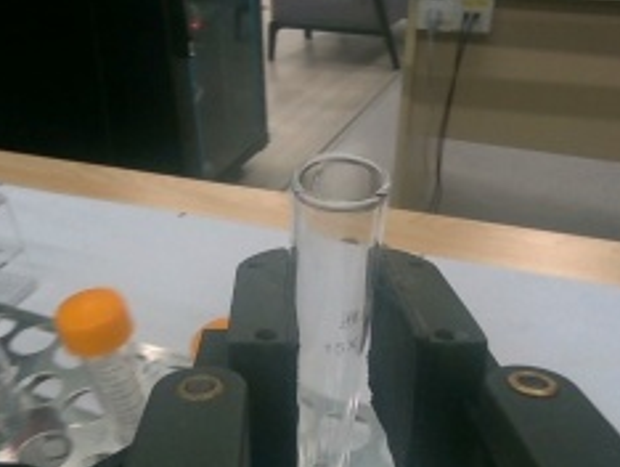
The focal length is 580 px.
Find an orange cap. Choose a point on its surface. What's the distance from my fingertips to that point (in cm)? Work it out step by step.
Where the fingertips would meet: pixel (336, 338), depth ≈ 11.2 cm
Orange cap: pixel (94, 325), depth ≈ 16.6 cm
Forward = object depth − fingertip depth = 16.6 − 11.2 = 5.4 cm
Right of the fingertips ≈ -6.6 cm
Down from the fingertips ≈ -0.1 cm
Distance = √(forward² + right² + down²) = √(5.4² + (-6.6)² + (-0.1)²) = 8.5 cm
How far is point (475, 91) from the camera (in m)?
1.432
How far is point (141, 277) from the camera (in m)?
0.415
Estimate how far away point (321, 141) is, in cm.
244.0
